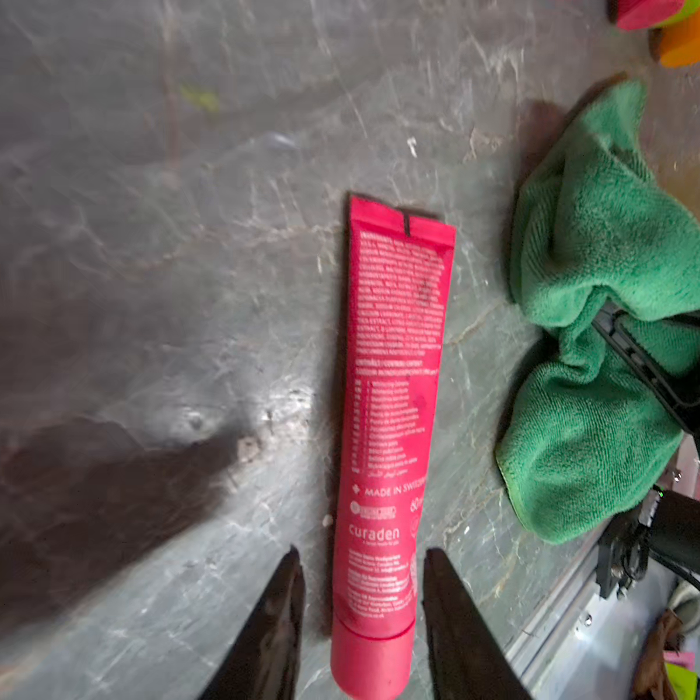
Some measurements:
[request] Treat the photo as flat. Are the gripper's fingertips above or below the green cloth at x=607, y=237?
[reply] Below.
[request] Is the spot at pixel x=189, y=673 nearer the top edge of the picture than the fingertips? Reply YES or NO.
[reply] NO.
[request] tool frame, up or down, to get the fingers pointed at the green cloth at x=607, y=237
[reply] Up.
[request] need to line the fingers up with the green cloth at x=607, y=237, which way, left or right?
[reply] Right.
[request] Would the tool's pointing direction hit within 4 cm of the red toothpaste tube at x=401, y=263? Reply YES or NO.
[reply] NO.
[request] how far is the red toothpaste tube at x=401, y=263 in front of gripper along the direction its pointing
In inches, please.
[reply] 2.3 in.
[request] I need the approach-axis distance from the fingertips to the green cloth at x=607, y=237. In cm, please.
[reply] 8.8 cm.
